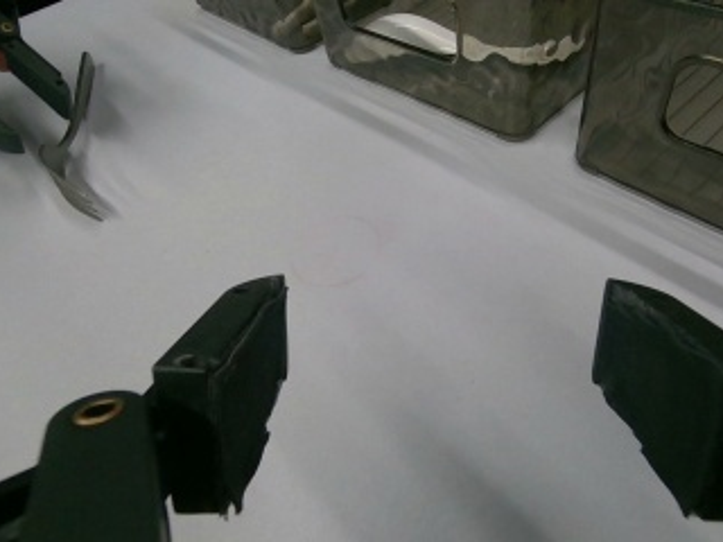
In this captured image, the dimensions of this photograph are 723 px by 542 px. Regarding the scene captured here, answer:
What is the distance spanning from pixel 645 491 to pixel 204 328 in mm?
124

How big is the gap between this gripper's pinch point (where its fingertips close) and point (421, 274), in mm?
79

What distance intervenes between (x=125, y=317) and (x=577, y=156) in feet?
0.667

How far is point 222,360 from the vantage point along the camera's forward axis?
0.070 metres

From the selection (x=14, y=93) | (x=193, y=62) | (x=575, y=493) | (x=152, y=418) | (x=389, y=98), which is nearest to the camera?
(x=152, y=418)

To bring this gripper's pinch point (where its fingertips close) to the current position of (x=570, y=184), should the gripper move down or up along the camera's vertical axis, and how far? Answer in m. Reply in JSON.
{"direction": "up", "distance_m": 0.045}

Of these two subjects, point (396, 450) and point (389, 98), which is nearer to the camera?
point (396, 450)

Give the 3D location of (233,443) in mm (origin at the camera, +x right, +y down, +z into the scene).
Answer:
(-19, 25, 73)

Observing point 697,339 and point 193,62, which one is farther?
point 193,62

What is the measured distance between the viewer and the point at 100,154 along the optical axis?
0.297 m

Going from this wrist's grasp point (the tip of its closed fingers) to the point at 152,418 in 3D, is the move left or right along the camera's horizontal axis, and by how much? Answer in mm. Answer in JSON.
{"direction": "left", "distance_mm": 44}

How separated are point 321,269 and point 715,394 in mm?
155

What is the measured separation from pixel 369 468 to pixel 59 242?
0.200m

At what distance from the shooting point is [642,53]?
0.510 ft

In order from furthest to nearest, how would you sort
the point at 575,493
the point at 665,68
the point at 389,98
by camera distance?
1. the point at 389,98
2. the point at 665,68
3. the point at 575,493

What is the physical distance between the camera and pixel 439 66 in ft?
0.753

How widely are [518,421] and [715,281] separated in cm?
8.4

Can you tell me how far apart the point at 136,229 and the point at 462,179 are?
15.9 centimetres

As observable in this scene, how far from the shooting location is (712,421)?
65mm

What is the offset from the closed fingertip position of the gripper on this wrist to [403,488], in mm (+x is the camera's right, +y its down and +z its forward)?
(-4, 56, 32)

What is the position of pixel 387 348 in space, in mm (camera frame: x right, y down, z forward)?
(9, 28, 174)

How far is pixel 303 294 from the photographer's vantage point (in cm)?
19.7

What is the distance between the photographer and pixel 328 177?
237 mm

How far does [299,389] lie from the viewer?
17.2 cm

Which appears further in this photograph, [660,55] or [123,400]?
[660,55]

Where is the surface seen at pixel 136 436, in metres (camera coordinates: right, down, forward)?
(-0.028, 0.021, 0.062)

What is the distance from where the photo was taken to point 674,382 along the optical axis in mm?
72
